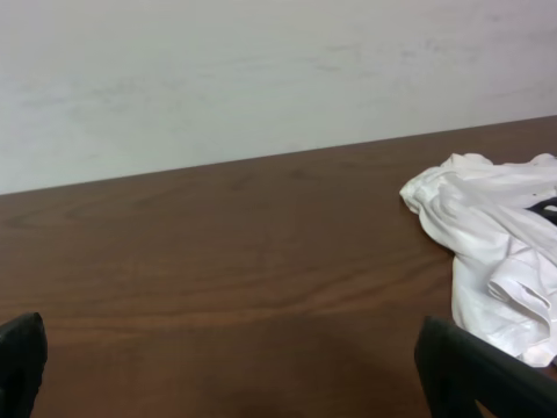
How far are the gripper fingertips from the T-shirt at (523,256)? 288 millimetres
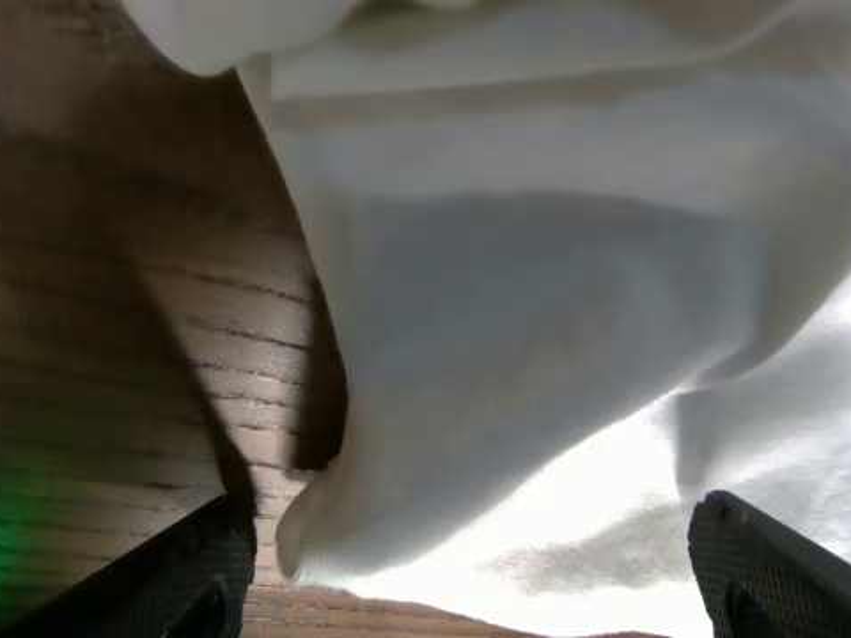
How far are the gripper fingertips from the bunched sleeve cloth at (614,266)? 49 millimetres
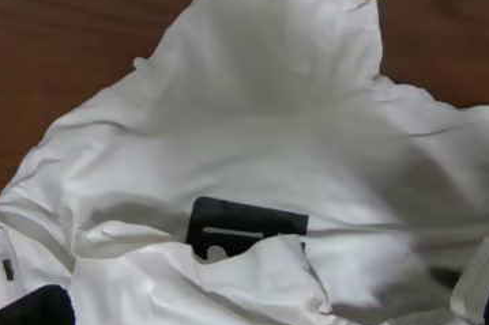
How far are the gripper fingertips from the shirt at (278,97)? 271 millimetres
